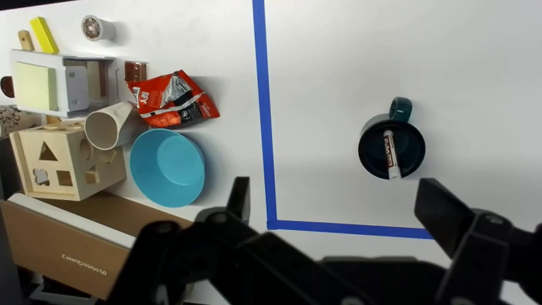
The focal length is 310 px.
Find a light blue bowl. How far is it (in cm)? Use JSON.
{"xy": [180, 162], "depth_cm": 72.2}
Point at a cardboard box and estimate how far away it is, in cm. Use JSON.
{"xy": [63, 250], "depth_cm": 69.7}
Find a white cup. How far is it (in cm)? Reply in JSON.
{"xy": [103, 126], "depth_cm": 67.2}
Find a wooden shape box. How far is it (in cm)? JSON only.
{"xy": [63, 161], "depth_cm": 65.2}
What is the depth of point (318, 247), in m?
0.69
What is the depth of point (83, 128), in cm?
67.0
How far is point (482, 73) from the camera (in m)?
0.52
